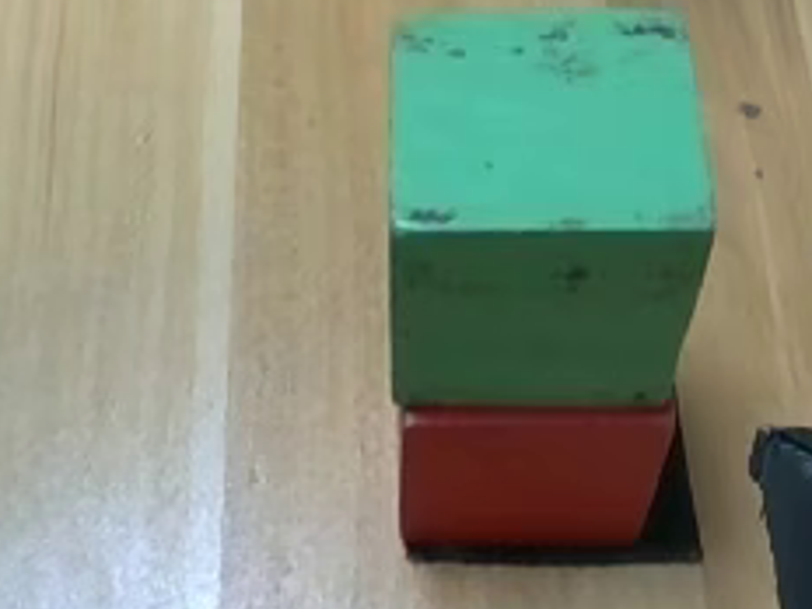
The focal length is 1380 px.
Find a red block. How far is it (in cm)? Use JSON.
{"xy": [488, 477], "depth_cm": 21.4}
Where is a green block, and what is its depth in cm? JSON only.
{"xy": [547, 155], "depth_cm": 17.3}
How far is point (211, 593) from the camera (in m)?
0.232
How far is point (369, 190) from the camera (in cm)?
27.6
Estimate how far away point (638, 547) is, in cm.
23.0
